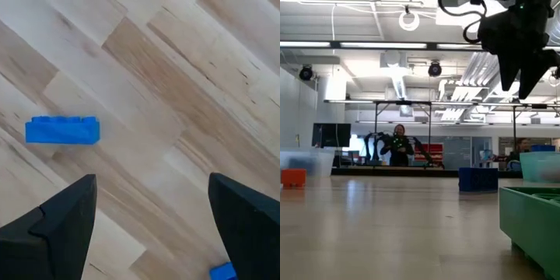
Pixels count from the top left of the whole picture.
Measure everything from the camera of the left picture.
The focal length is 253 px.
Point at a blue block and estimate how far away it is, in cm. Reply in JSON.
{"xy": [61, 130], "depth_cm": 23.7}
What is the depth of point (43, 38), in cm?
25.6
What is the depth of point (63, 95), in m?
0.262
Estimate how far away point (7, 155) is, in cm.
27.4
